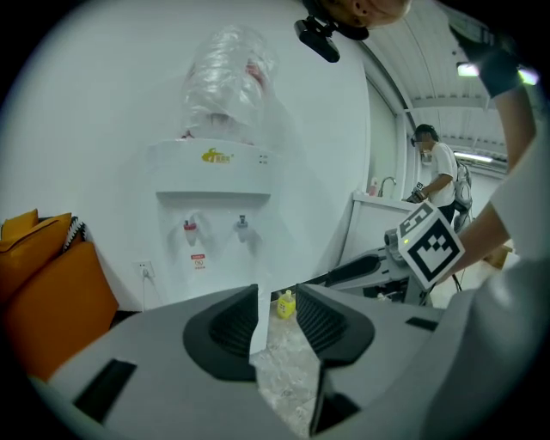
(1) Depth estimate for point (170, 276), please. [cm]
Solution: Relative to the camera, point (170, 276) sits at a depth of 24.4 centimeters.
(2) In terms of distance to the camera, which is greater: point (281, 263) or point (216, 126)?
Solution: From the camera's viewpoint, the farther of point (281, 263) and point (216, 126) is point (281, 263).
(3) What is the distance between the camera and the dispenser seen at (216, 216), in cm?
Solution: Seen from the camera, the dispenser seen at (216, 216) lies at a depth of 28.8 centimeters.
(4) Estimate depth: point (376, 184). [cm]
Solution: In camera coordinates, point (376, 184) has a depth of 84.1 centimeters.
(5) Depth to point (253, 112), please. [cm]
Solution: By my estimate, point (253, 112) is 28.8 centimeters from the camera.
(6) how far is it the dispenser seen at (216, 216) to point (376, 184)
[cm]
Solution: Point (376, 184) lies at a distance from the dispenser seen at (216, 216) of about 111.3 centimeters.
(7) Distance from camera: which is greater, point (206, 224) or point (363, 241)?
Solution: Of point (206, 224) and point (363, 241), the one farther from the camera is point (363, 241).
(8) How far are point (170, 276) and point (253, 112) from each other, in cm?
Solution: Between point (170, 276) and point (253, 112), the distance is 47.0 centimeters.
